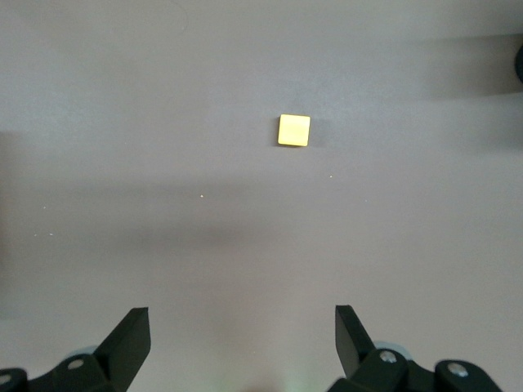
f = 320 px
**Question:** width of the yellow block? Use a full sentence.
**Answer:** The real-world width of the yellow block is close to 0.048 m.

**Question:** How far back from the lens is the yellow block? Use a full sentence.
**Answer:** The yellow block appears at a camera distance of 0.538 m.

